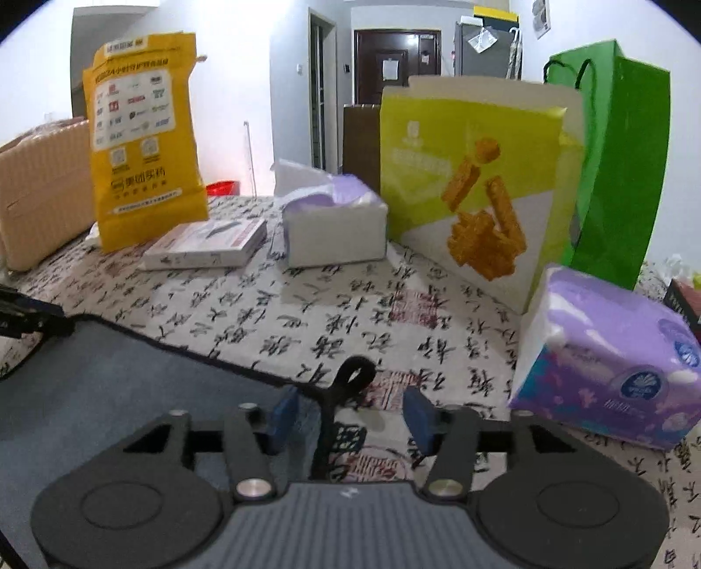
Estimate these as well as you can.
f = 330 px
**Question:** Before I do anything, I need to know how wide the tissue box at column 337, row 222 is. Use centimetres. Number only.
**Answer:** 10.1

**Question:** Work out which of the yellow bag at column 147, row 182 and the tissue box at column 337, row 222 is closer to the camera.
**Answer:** tissue box

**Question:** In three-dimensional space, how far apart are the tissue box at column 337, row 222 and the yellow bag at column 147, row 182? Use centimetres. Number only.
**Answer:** 28.7

